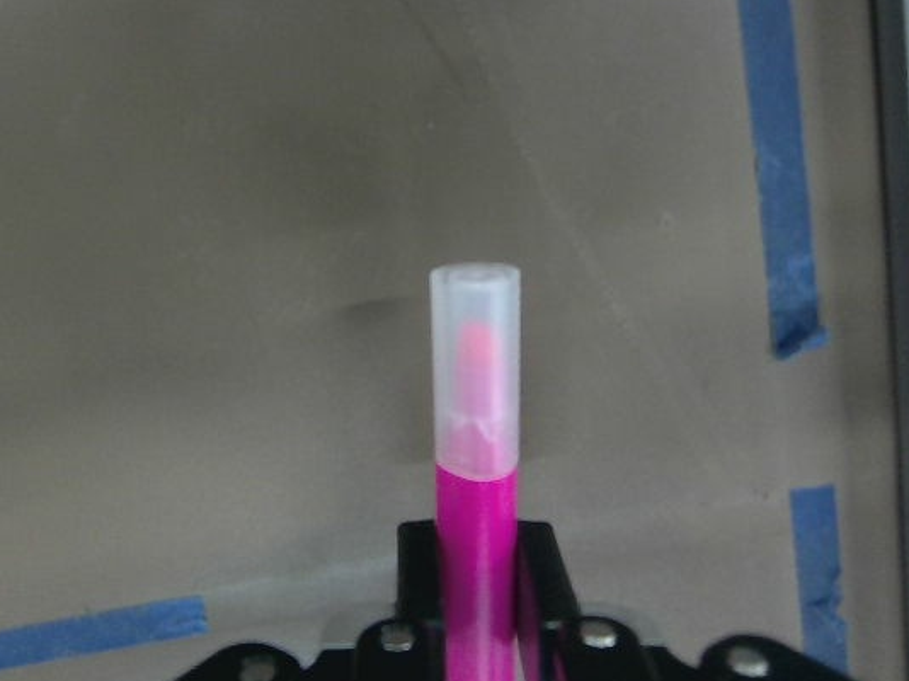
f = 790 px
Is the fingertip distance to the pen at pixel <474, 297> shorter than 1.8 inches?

No

